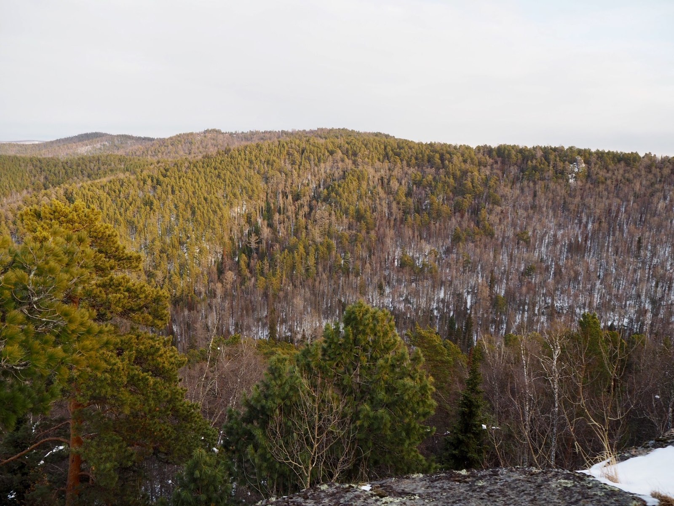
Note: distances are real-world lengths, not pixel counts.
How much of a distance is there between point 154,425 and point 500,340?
47.7m

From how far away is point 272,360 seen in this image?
905cm

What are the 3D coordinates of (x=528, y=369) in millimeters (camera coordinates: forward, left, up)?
(19641, -10236, -6205)

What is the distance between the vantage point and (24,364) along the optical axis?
4.65m

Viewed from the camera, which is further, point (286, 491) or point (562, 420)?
point (562, 420)

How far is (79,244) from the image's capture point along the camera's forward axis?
8039mm

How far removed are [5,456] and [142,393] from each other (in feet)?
14.5

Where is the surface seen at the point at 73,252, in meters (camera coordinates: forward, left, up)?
(6.49, 4.66, 0.01)

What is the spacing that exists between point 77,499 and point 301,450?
5303 millimetres

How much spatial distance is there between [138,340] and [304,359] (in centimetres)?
426

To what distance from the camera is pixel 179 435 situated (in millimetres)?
9586

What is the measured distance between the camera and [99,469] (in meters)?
7.89

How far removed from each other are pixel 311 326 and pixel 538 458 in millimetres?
66331

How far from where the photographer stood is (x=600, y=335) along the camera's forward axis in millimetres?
23906

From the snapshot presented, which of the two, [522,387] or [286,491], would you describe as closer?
[286,491]

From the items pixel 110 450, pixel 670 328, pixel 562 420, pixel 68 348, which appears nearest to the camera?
pixel 68 348

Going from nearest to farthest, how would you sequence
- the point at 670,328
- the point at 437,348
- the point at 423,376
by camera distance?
the point at 423,376
the point at 437,348
the point at 670,328

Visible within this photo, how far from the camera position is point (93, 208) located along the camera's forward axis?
397 inches

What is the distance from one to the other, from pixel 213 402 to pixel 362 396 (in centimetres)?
1506

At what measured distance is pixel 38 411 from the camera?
4.96 metres

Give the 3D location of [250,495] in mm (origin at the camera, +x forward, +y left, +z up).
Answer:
(14336, 3362, -9460)

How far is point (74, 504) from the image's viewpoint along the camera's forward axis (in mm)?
8398
